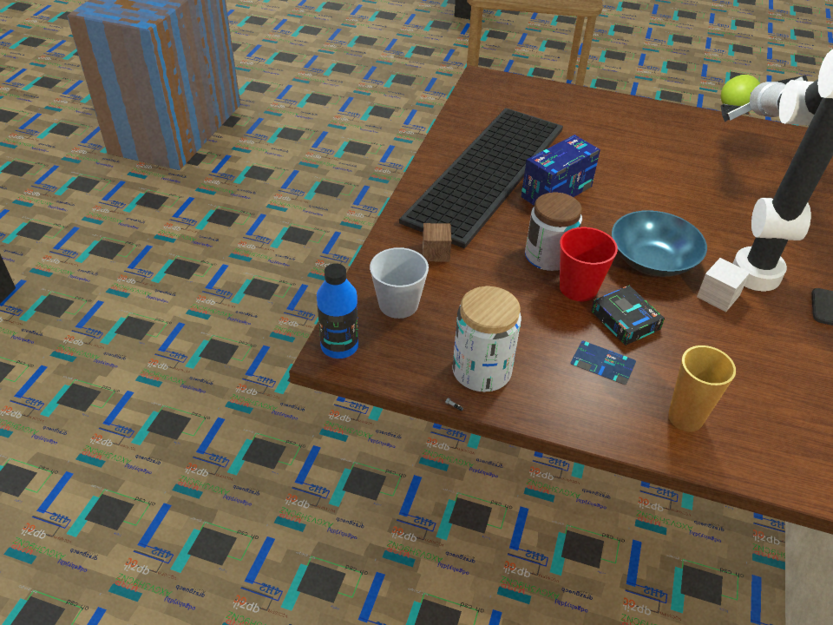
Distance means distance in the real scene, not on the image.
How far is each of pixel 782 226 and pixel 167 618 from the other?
1.34 metres

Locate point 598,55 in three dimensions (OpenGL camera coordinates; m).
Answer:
(0.751, 1.060, -3.294)

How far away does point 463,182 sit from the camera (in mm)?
1467

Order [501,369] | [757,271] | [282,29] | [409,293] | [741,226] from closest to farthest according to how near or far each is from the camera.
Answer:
[501,369] < [409,293] < [757,271] < [741,226] < [282,29]

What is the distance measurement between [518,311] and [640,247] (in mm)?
407

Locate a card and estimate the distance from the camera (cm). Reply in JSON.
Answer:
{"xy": [603, 362], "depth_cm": 118.7}

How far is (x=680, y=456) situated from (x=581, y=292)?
307mm

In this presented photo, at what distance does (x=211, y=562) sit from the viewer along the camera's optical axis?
1677 mm

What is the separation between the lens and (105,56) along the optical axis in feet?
7.93

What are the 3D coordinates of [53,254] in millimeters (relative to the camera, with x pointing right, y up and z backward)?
(-1067, 170, -2341)

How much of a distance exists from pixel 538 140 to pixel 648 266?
38.3cm

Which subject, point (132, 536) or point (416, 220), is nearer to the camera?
point (416, 220)

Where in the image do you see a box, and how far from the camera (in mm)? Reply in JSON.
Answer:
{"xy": [627, 314], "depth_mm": 1223}

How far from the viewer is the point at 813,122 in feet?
3.62

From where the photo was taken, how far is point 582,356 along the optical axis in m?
1.19

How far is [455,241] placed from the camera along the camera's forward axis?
1359 millimetres

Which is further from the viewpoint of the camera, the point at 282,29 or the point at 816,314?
the point at 282,29

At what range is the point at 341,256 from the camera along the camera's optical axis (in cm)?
237.1

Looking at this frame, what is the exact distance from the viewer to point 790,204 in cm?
119.4
